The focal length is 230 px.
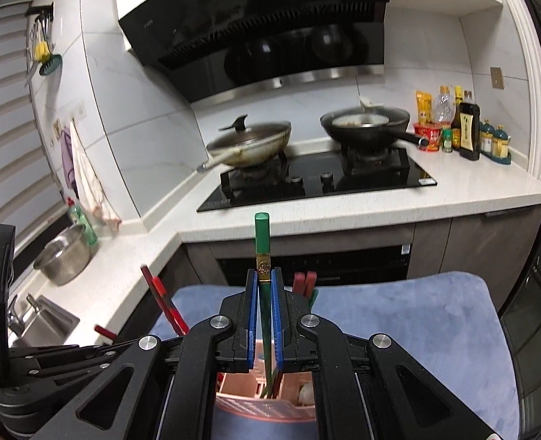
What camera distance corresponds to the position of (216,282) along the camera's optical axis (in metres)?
0.782

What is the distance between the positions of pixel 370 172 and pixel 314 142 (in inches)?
15.51

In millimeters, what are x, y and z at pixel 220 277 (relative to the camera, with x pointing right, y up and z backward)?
(-170, -199, -765)

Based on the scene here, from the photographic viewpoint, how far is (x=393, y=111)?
658mm

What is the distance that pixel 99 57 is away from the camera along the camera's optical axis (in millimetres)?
458

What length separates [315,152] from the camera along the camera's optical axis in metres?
1.012

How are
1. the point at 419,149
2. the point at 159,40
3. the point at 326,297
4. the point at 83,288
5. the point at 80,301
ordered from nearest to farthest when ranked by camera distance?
the point at 326,297 < the point at 80,301 < the point at 83,288 < the point at 159,40 < the point at 419,149

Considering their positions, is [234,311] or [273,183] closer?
[234,311]

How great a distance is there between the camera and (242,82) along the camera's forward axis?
858 mm

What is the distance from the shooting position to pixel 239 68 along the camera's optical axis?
79.5cm

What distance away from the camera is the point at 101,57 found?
0.463m

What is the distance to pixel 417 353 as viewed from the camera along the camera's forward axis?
258 millimetres

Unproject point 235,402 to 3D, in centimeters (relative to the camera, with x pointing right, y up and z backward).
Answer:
(-3.5, -18.8, -18.3)

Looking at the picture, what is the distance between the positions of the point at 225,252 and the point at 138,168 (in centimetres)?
42.1

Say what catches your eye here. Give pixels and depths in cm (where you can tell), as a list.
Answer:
- dark frying pan (366, 123)
- holder (264, 409): 19.2 cm
- black cooktop (316, 185): 70.0 cm
- lidded wok (249, 144): 69.8 cm

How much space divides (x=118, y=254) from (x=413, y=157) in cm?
110.6

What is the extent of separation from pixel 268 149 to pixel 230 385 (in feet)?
2.178

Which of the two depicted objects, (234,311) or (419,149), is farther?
(419,149)
